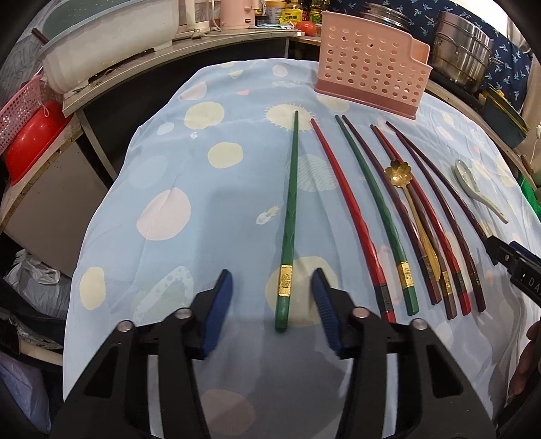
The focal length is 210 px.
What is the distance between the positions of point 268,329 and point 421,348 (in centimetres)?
8.2

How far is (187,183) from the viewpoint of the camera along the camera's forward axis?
165 millimetres

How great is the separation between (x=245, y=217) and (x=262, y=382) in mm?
110

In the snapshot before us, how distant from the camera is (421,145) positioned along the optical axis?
8.68 inches

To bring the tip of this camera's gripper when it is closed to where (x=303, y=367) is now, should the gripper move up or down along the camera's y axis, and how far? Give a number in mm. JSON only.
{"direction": "down", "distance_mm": 48}

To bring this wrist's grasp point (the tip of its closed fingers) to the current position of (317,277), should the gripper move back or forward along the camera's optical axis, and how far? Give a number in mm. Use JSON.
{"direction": "back", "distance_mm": 20}

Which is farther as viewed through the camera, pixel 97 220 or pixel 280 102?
pixel 280 102

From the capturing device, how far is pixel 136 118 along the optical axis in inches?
19.30

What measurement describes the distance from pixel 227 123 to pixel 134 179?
0.120 metres

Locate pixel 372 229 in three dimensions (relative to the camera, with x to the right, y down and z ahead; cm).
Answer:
(7.9, 0.8, 14.8)

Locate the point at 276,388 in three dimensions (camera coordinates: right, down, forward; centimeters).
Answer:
(0.3, 9.3, 8.6)

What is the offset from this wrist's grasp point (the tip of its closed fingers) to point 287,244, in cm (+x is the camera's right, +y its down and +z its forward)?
(1.1, -1.8, 0.6)

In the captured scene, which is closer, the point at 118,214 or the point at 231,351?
the point at 231,351

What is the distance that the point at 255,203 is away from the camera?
0.513 ft

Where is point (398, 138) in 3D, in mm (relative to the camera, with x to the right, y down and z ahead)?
(169, -107, 223)

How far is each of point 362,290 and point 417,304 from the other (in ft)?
0.150

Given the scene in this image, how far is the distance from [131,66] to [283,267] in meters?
0.493

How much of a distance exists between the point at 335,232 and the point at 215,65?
1.372ft

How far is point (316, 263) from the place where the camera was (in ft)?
0.434

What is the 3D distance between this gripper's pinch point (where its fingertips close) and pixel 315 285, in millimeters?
31

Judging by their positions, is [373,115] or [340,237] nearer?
[340,237]

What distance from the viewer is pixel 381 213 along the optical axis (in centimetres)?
15.5

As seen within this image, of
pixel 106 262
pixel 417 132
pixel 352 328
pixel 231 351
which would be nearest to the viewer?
pixel 352 328

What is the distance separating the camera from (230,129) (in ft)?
0.692

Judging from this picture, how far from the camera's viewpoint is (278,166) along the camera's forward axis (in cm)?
17.9

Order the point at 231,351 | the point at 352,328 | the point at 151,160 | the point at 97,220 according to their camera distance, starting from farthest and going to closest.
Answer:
the point at 151,160 > the point at 97,220 > the point at 231,351 > the point at 352,328

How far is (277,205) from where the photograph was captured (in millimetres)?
156
